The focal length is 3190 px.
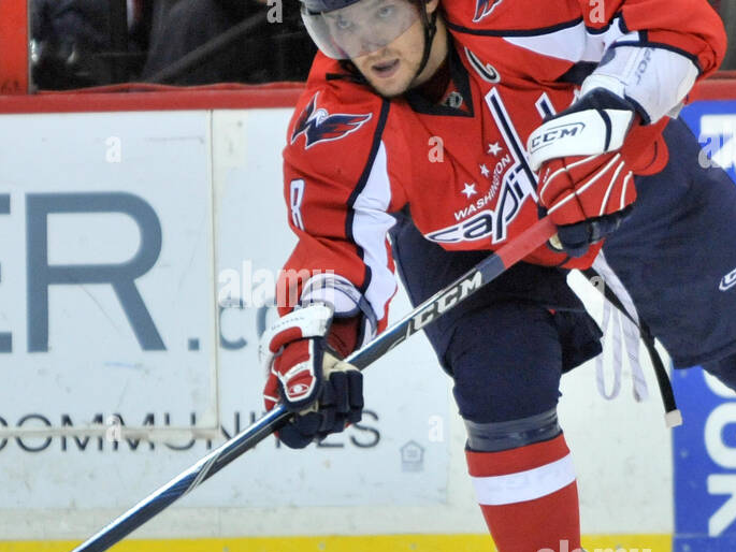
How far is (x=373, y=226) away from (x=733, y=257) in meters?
0.74

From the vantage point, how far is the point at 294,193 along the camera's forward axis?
542cm

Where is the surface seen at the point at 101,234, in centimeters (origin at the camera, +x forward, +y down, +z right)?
(741, -10, -62)

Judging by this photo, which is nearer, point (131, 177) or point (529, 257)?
point (529, 257)

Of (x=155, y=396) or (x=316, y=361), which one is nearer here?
(x=316, y=361)

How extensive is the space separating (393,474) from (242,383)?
0.41m

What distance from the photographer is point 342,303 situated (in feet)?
17.7

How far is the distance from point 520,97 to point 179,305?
2.10 metres

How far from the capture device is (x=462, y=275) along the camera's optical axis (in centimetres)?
563

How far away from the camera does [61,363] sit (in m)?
7.41

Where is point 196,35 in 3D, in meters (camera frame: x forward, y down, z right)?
(7.88, -0.59, -0.42)

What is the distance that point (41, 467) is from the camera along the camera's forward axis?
7.41 metres

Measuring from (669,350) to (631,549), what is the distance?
1347mm

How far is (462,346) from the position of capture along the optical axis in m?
5.63

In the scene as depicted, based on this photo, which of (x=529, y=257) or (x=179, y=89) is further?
(x=179, y=89)

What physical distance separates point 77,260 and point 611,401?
128 centimetres

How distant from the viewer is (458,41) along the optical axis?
533cm

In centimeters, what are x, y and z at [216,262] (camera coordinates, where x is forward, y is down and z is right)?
(739, -3, -35)

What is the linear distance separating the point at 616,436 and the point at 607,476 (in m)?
0.09

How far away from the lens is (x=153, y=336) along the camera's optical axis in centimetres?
739

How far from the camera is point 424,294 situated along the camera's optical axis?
19.4 feet
